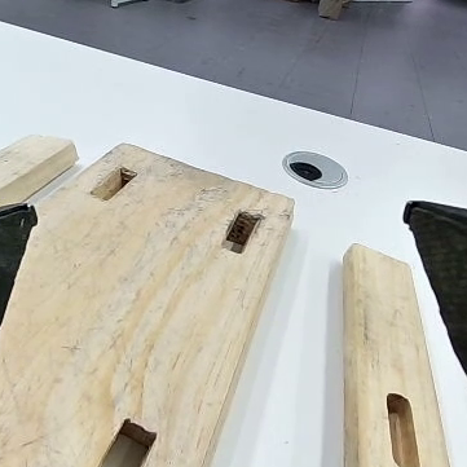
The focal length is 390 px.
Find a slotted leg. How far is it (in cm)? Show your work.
Pixel: (387, 374)
Opposite edges: (343, 360), (430, 359)
Size in pixels = √((430 − 343)² + (360 − 359)²) = 87 px
Actual size ≈ 4.1 cm
Distance from the camera = focal length × actual size ÷ size in pixels = 390 × 4.1 ÷ 87 = 18.4 cm
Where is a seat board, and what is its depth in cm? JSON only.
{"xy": [136, 281], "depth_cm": 19.5}
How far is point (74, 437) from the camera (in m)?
0.136
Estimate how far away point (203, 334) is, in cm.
17.7
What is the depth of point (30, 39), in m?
0.510
